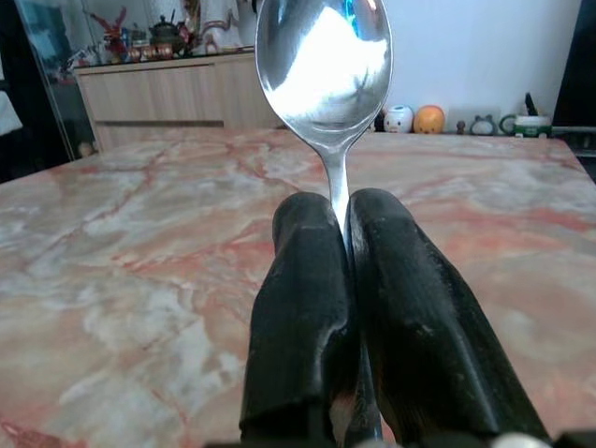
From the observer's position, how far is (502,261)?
330mm

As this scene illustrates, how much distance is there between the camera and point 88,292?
32.8cm

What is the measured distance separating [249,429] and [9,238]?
50.7 cm

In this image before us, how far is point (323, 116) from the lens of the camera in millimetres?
110

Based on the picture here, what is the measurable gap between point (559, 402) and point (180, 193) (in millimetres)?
478

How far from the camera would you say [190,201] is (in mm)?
509

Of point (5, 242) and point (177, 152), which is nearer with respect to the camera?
point (5, 242)

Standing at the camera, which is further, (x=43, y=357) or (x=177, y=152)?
(x=177, y=152)

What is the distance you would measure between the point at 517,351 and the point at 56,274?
39.5 cm

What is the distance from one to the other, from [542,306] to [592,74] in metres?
1.071

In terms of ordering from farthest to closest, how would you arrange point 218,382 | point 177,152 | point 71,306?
point 177,152 > point 71,306 > point 218,382

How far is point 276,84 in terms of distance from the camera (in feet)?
0.360

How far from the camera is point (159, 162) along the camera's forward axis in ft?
2.314

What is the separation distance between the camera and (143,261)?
0.370 meters

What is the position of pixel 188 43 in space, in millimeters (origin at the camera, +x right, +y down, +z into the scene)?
(-395, -650, 1338)

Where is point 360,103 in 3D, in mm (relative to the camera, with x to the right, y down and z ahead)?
(18, -35, 108)

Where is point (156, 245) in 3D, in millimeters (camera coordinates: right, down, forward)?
(-151, 23, 401)

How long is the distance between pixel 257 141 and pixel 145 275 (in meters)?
0.508

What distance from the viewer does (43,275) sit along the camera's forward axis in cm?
36.2

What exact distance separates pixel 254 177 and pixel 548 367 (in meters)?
0.444

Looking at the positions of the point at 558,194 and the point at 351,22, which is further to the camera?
the point at 558,194

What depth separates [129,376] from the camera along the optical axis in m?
0.241

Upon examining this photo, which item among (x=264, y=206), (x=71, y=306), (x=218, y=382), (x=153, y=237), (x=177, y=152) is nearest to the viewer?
(x=218, y=382)
